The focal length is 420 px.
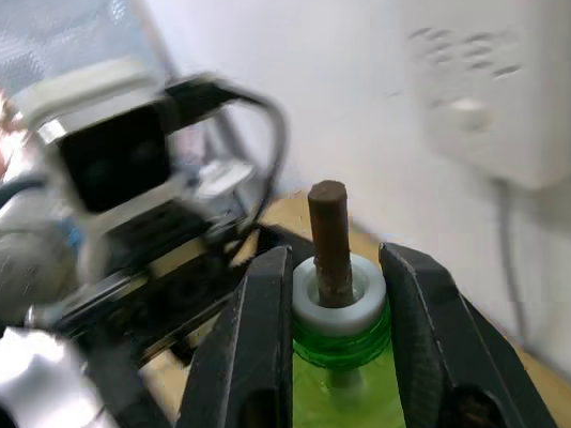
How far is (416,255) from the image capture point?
92 millimetres

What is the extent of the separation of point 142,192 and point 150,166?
13mm

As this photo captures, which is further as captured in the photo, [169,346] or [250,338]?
[169,346]

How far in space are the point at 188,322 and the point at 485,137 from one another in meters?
0.166

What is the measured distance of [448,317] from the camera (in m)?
0.069

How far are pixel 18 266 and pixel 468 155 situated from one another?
0.829ft

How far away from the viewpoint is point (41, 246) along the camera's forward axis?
23.4 centimetres

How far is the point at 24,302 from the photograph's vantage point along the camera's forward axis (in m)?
0.234

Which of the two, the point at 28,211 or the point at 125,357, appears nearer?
the point at 125,357

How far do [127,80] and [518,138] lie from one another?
167 millimetres

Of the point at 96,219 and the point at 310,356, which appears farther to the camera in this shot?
the point at 96,219

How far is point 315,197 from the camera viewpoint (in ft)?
0.261

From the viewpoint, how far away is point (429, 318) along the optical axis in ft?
0.225

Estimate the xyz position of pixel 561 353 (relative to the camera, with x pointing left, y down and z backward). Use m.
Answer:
(-0.201, 0.101, -0.290)

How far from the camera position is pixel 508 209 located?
0.849ft

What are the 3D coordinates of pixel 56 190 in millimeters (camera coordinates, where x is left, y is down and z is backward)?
(81, -8, -149)

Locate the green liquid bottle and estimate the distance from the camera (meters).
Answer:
[340, 386], 0.094 meters

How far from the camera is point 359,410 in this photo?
93mm
